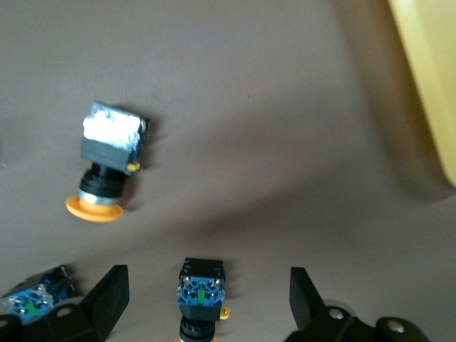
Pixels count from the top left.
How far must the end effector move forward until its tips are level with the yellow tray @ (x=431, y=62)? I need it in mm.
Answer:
About 29 mm
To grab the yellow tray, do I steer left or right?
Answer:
Right
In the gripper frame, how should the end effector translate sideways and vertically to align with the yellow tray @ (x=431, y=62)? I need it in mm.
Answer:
143 mm to the right; 129 mm up
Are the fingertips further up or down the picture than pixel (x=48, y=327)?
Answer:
Up
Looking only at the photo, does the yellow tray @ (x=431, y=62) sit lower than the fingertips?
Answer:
No
